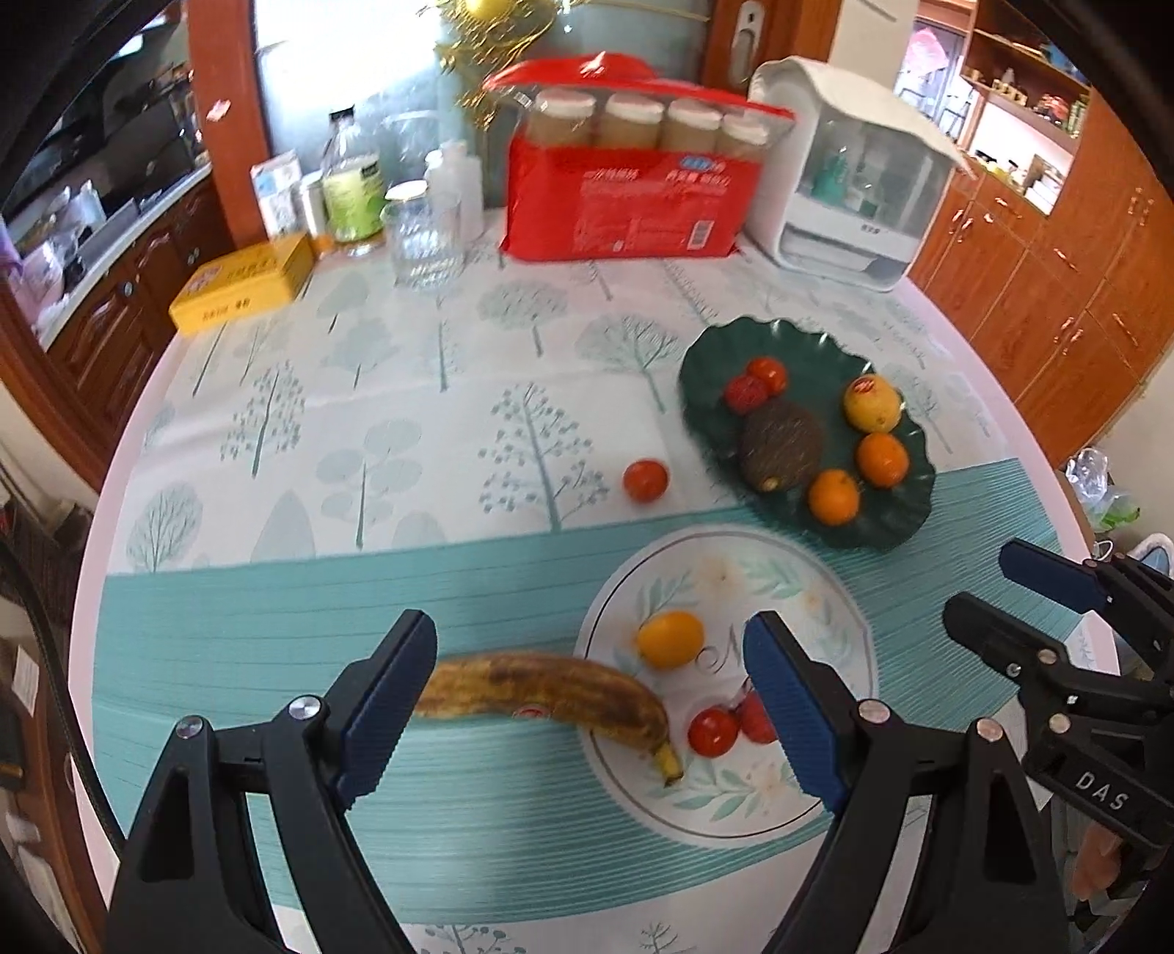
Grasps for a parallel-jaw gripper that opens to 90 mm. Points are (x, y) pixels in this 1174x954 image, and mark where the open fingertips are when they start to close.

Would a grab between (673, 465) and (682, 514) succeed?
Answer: No

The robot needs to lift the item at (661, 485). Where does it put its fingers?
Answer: [[618, 467], [670, 506]]

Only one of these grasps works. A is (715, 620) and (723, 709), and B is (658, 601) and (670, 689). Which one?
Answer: B

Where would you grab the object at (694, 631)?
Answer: [[636, 611], [697, 678]]

